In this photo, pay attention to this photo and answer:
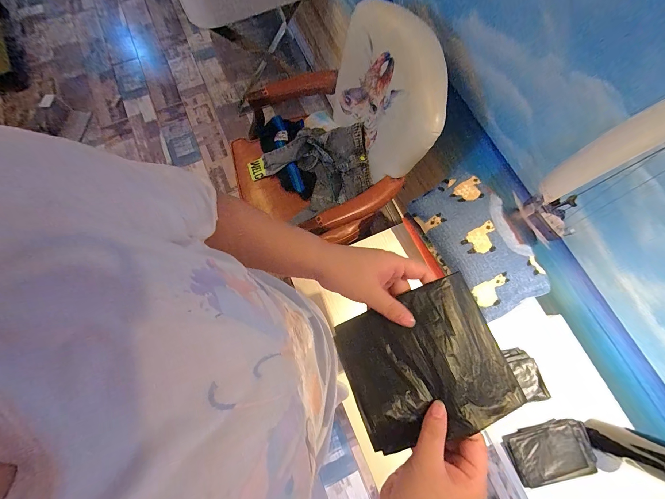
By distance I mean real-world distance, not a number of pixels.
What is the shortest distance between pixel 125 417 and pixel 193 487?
61 millimetres

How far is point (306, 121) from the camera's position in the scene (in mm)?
1182

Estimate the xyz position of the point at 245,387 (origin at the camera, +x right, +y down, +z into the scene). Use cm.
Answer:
(-6.8, 10.7, 21.6)

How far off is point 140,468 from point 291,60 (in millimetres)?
1820

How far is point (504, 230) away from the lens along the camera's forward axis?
0.641 metres

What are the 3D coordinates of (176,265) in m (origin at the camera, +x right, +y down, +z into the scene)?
(-0.124, 0.013, 0.222)

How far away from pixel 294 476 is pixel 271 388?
7.0 centimetres

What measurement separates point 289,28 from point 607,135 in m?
1.403

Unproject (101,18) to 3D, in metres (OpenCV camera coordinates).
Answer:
(-1.182, -1.182, 1.428)

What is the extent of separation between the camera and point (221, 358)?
0.212 meters

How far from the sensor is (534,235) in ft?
2.434

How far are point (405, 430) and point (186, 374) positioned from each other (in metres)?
0.222

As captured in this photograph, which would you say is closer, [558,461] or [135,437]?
[135,437]

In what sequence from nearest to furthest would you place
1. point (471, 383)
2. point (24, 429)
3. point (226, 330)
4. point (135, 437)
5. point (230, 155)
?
point (24, 429) → point (135, 437) → point (226, 330) → point (471, 383) → point (230, 155)

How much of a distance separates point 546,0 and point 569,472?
976 millimetres

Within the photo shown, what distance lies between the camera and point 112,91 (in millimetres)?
1491

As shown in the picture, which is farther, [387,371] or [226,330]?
[387,371]

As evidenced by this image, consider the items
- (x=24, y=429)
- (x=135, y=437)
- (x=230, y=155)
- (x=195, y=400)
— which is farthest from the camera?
(x=230, y=155)

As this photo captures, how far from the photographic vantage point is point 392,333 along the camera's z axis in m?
0.313

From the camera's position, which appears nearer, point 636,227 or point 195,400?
point 195,400

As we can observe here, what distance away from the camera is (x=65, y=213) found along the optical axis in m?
0.177

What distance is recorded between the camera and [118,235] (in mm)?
197

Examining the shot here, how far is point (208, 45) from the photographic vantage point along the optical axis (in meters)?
1.558
